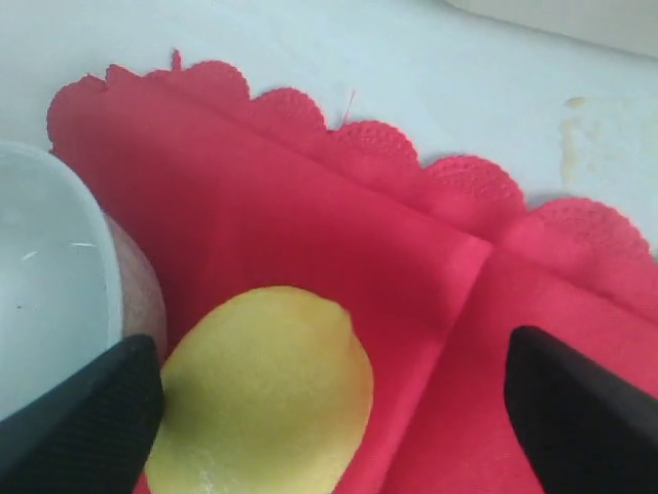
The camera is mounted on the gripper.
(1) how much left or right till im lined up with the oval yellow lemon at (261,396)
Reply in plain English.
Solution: I need to move sideways to line up with the oval yellow lemon at (261,396), and the move is 0.016 metres to the left.
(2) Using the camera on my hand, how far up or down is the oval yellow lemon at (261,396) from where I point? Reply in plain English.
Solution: Seen from the wrist camera, the oval yellow lemon at (261,396) sits off the gripper axis vertically, at 0.002 metres down.
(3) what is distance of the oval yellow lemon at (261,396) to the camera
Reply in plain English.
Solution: The oval yellow lemon at (261,396) lies at roughly 0.115 metres from the camera.
